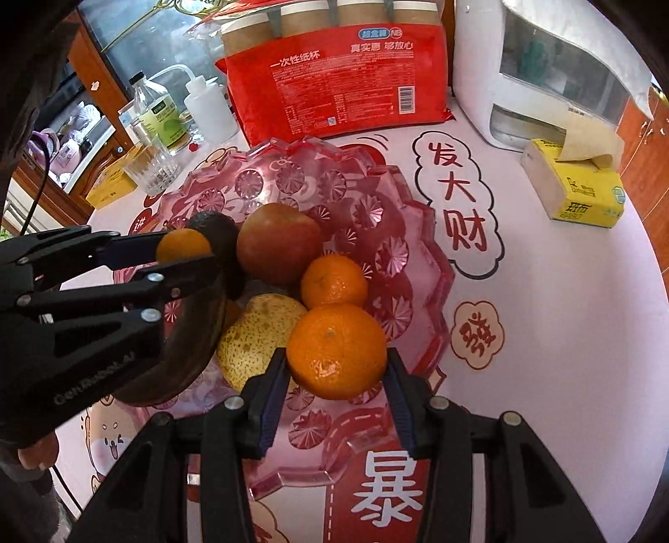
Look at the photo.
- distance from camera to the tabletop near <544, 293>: 0.180 meters
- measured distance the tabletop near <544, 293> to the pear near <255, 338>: 0.244 meters
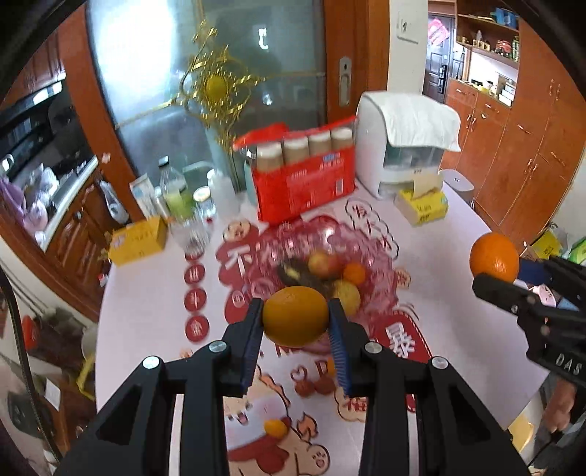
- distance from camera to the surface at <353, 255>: 0.455 meters
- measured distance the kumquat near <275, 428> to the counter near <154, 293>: 0.400 meters
